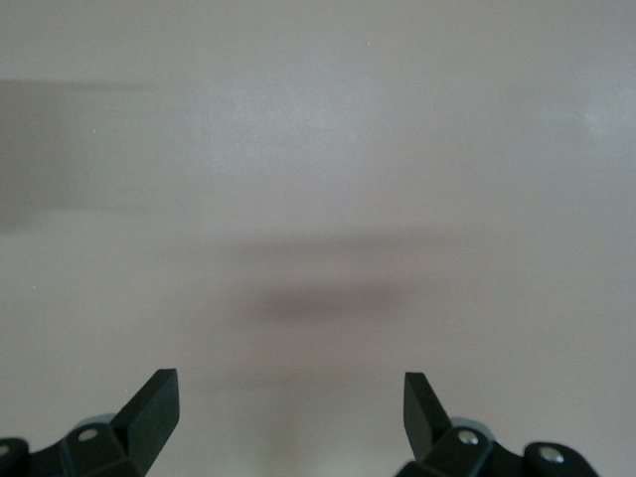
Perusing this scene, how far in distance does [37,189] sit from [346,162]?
1.442 feet

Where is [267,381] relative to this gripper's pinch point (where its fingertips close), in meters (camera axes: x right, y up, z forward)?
(-0.072, -0.161, 0.437)

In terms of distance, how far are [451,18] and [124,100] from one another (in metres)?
0.463

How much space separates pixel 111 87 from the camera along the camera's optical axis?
51.9 cm

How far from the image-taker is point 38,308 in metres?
0.566

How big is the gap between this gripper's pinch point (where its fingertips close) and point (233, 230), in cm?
41.9

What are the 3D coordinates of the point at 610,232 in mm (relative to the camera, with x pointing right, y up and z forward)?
(446, 12, 585)

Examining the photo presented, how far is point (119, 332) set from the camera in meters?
0.577

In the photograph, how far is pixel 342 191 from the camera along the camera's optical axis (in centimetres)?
55.7

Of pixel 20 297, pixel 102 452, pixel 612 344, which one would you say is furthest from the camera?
pixel 612 344

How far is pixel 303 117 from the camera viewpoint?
537 millimetres

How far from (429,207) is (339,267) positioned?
0.161 metres

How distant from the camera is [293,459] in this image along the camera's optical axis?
0.626 metres

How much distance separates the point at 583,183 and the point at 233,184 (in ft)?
1.705

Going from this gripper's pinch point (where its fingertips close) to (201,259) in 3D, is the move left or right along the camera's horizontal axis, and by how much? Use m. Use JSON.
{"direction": "left", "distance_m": 0.164}

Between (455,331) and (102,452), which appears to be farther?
(455,331)

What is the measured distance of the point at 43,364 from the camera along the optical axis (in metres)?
0.580

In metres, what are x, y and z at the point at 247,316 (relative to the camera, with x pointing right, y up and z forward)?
(-0.110, -0.116, 0.582)

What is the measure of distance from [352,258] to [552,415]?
0.432 metres

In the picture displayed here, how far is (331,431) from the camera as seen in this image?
2.036 feet

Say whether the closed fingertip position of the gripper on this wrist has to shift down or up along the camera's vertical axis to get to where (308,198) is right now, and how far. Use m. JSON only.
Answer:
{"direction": "up", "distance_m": 0.120}

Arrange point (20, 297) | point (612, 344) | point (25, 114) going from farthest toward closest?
point (612, 344) > point (20, 297) > point (25, 114)

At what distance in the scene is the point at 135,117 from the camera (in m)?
0.527

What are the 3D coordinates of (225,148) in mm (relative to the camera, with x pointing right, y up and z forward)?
(-134, 129, 540)

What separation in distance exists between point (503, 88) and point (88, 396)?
77.2 cm

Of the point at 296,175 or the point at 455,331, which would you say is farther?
the point at 455,331

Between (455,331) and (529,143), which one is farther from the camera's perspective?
(455,331)
